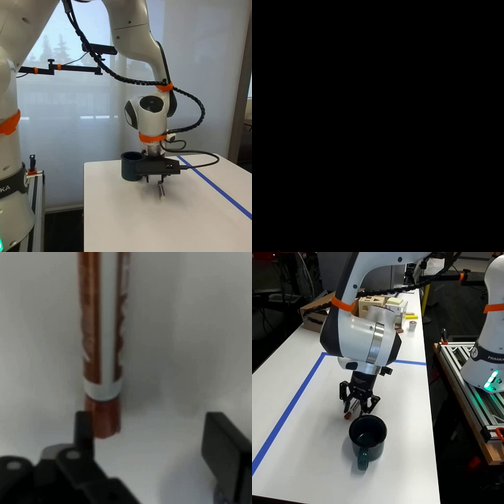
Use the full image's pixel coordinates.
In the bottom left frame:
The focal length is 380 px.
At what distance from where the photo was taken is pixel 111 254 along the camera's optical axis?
0.128 metres

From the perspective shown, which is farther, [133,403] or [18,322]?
[133,403]

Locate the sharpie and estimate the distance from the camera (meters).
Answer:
(103, 320), 0.144 meters

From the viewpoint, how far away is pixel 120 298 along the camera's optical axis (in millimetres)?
141

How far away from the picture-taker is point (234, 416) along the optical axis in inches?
7.34

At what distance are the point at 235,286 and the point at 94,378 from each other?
0.064 metres

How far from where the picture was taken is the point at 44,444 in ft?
0.670

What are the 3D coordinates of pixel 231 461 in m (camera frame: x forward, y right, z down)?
(0.142, 0.037, 0.030)

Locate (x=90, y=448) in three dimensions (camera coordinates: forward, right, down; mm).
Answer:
(132, -12, 25)

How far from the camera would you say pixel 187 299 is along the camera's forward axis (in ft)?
0.486

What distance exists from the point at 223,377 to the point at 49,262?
0.088 meters

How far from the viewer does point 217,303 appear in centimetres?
14.9

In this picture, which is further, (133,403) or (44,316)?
(133,403)

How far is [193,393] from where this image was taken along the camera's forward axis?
0.178m

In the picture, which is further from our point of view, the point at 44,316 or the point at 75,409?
the point at 75,409

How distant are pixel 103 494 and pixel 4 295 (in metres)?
0.091

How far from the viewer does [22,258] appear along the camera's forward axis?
13.6 cm

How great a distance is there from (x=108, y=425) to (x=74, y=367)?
0.034 metres
